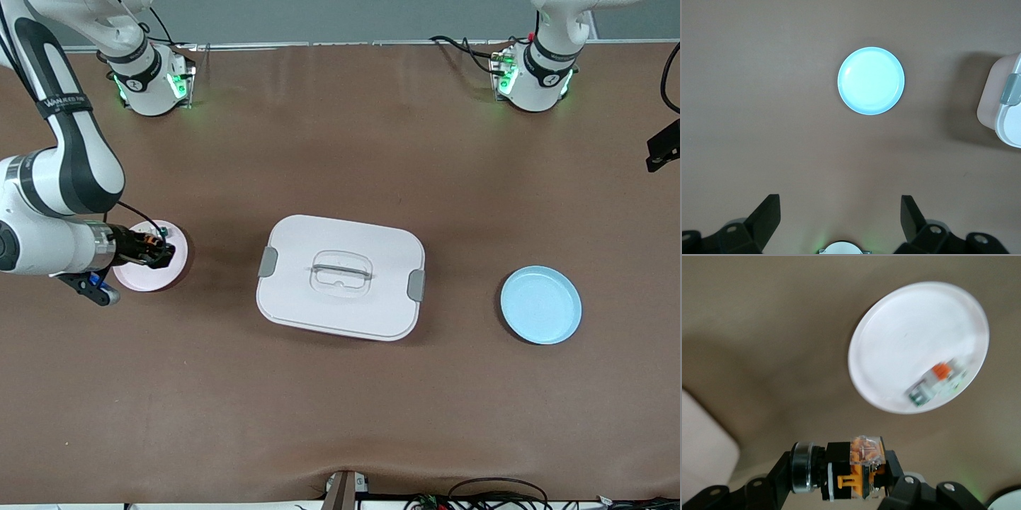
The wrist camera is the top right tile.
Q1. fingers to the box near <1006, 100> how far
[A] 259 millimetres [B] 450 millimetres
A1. [B] 450 millimetres

